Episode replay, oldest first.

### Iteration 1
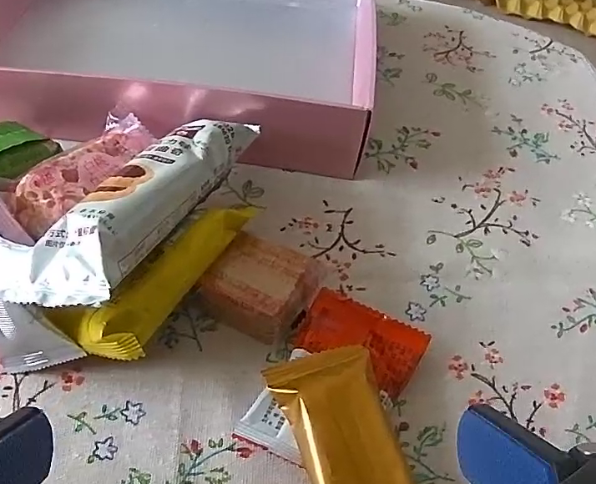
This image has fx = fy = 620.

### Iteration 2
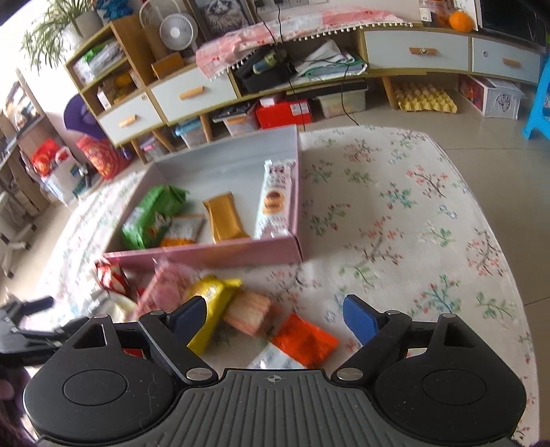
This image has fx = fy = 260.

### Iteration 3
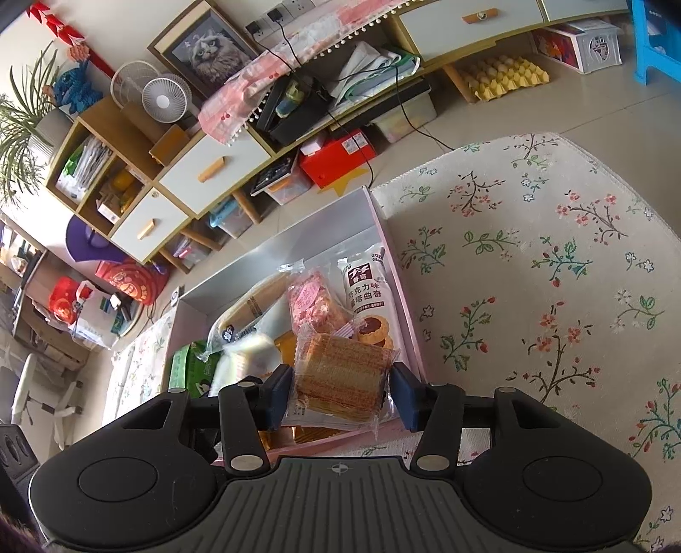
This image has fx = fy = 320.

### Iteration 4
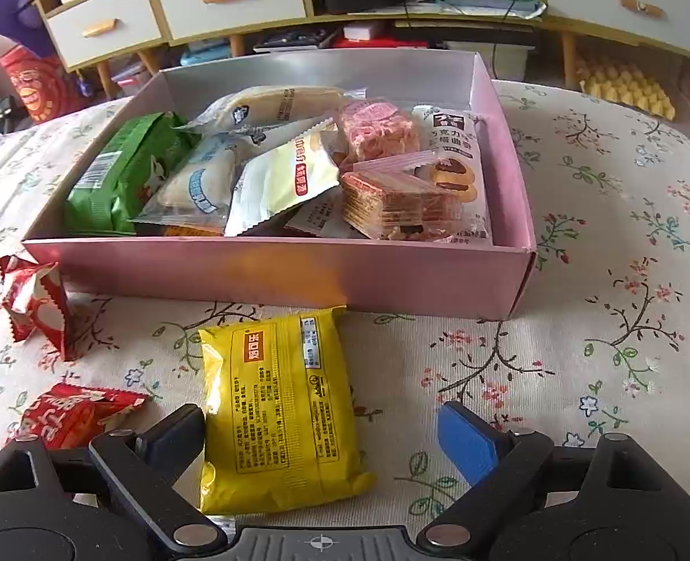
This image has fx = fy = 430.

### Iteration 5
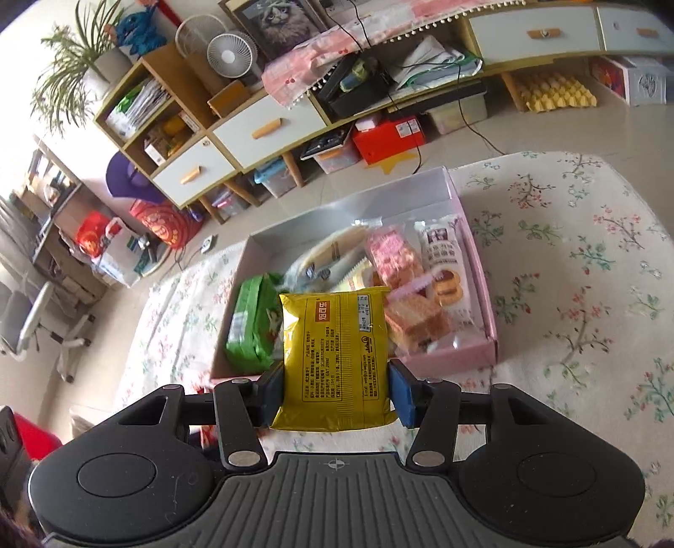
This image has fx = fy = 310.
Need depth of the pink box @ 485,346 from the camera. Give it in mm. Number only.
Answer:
181
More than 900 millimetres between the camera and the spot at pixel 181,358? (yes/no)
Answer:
No
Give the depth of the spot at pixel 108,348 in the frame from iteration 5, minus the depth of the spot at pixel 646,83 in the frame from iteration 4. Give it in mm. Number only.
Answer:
557
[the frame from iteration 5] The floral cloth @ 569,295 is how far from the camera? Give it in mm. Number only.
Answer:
201
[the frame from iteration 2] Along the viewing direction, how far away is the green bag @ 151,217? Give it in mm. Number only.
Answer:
301
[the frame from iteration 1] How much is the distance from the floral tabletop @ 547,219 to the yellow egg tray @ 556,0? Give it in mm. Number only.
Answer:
1047
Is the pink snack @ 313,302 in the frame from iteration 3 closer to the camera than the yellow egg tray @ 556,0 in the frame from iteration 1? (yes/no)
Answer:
Yes
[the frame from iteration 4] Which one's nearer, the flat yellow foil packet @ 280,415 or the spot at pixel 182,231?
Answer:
flat yellow foil packet @ 280,415
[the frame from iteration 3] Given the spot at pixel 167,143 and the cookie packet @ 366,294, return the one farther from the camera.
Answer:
spot at pixel 167,143
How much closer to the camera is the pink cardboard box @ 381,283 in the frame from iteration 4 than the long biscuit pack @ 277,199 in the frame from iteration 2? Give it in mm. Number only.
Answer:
99
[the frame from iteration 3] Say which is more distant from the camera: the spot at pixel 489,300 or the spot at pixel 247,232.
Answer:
spot at pixel 247,232
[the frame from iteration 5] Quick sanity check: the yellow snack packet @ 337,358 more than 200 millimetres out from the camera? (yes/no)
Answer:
No
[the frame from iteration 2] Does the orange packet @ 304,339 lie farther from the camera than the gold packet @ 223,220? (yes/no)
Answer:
No
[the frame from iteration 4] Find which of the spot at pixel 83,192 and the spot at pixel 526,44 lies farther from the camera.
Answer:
spot at pixel 526,44
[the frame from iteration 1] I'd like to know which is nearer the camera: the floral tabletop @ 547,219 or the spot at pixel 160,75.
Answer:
floral tabletop @ 547,219
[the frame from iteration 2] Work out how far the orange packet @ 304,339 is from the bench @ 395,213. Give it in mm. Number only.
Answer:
161
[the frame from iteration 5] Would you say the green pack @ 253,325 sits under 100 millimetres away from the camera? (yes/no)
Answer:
No
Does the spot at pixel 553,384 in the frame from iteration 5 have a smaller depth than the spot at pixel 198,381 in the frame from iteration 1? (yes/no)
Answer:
Yes
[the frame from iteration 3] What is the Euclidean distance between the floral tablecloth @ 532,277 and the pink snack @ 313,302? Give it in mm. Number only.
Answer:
154
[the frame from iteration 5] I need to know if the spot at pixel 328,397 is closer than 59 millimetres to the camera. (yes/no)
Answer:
No
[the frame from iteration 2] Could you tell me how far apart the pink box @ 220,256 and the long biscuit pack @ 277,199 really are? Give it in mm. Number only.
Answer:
85
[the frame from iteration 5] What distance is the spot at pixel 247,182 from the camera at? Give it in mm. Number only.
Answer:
1205
